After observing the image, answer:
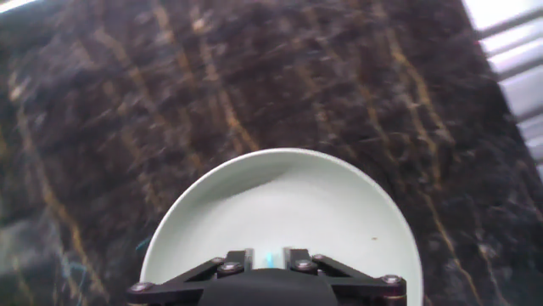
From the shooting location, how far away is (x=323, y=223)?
0.272 m

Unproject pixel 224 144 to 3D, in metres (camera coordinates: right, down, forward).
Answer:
(-0.039, -0.004, 0.299)

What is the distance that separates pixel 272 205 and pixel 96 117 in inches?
5.79

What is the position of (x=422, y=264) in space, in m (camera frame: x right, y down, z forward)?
(0.121, 0.094, 0.314)

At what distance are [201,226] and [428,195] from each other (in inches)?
7.35

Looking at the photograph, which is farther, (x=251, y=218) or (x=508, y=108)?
(x=508, y=108)

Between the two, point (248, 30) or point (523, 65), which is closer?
point (248, 30)

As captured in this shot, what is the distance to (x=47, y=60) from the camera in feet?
0.937

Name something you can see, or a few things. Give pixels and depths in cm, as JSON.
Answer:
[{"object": "plate", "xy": [288, 195], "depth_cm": 27.6}]

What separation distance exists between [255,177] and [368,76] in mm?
127

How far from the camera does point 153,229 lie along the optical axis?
28.8 centimetres

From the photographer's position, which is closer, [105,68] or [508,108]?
[105,68]

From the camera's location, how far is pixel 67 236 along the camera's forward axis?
0.281 m

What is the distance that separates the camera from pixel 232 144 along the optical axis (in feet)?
0.984

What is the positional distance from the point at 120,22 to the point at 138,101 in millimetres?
62

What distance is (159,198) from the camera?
290 mm

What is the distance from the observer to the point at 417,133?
32.0 centimetres

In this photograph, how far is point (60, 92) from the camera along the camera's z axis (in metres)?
0.286
